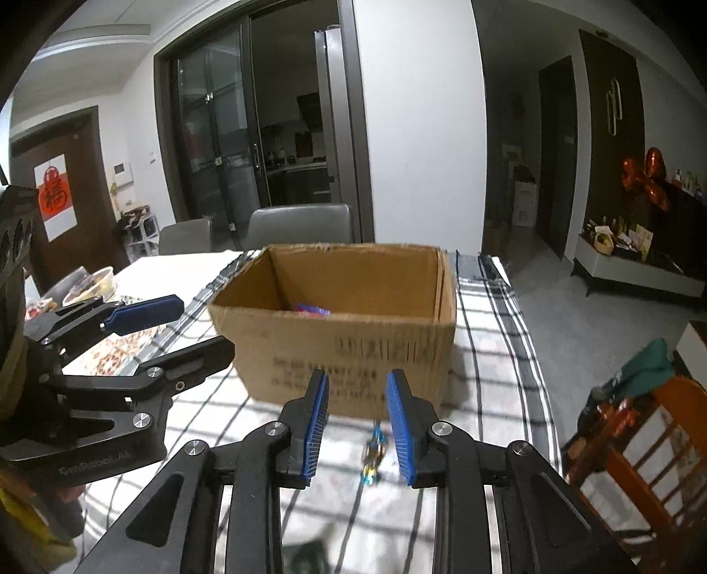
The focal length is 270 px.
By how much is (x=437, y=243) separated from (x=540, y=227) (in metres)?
2.24

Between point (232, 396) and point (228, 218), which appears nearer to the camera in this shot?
point (232, 396)

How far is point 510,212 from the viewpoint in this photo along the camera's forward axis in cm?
292.0

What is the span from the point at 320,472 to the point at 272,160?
4.03 metres

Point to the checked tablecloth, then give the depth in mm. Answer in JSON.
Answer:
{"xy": [494, 380], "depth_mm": 315}

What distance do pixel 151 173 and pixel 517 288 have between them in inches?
118.57

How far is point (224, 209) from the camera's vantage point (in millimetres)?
1733

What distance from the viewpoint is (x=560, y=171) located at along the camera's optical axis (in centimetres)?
196.6

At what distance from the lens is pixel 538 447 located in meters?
0.22

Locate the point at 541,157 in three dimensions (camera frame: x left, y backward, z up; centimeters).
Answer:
(-219.2, -235.3, 174.7)

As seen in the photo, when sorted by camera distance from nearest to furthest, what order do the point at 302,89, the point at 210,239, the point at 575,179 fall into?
the point at 210,239 → the point at 575,179 → the point at 302,89

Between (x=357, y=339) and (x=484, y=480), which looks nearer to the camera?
(x=484, y=480)

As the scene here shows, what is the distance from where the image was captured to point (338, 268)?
348mm

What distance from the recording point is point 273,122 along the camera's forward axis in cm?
306.5

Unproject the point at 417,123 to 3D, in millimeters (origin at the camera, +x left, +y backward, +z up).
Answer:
(-287, -1072, 864)

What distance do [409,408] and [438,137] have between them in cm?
135.3

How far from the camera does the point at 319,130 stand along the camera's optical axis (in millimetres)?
3124

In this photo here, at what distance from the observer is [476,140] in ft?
3.42
